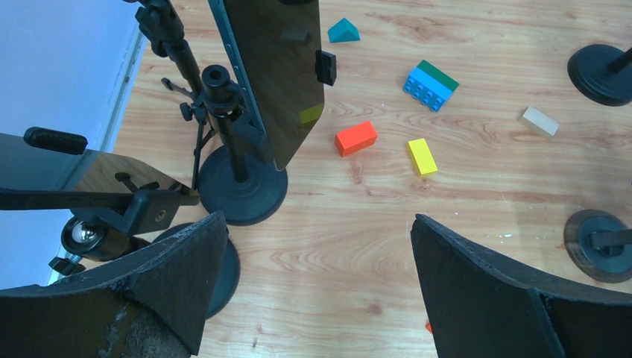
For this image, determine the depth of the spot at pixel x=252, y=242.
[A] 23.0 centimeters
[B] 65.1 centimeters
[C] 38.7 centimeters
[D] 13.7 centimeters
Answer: C
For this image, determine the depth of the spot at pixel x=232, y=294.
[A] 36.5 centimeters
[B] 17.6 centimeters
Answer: A
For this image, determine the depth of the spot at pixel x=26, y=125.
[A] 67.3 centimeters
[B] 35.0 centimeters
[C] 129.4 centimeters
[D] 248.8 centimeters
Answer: B
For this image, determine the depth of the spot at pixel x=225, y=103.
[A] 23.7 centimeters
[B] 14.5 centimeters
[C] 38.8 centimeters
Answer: A
